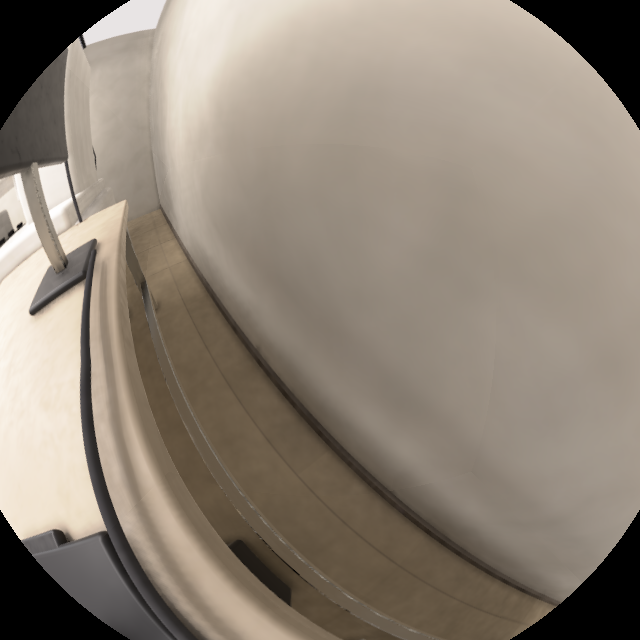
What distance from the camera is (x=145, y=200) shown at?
238.7 centimetres

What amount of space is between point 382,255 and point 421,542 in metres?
1.076

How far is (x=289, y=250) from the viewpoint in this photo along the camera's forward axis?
447 millimetres

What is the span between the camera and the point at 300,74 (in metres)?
0.196

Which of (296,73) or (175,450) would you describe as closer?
(296,73)

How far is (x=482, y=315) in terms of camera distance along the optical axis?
0.207m

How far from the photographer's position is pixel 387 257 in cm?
27.9

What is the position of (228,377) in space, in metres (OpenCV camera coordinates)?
(-0.442, 0.278, 0.999)

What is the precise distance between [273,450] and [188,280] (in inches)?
52.43

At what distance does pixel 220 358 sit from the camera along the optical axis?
1065 mm

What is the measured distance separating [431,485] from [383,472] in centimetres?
20.9

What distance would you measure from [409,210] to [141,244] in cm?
274.3

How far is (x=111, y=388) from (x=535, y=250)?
486 mm

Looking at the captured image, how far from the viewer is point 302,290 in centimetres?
47.9

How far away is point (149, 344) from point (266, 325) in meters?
0.874

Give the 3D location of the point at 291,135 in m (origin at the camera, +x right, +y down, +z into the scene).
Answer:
(-0.048, -0.309, 0.285)

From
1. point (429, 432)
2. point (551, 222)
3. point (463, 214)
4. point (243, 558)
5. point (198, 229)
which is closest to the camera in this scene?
point (551, 222)

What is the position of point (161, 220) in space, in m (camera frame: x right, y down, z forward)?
(-2.152, -1.351, 2.303)

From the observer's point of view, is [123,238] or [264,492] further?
[264,492]

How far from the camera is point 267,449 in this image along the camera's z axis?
794 millimetres

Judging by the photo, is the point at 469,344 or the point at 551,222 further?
the point at 469,344

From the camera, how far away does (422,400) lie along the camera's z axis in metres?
0.340

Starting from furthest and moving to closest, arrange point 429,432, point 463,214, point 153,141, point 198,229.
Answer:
point 153,141
point 198,229
point 429,432
point 463,214
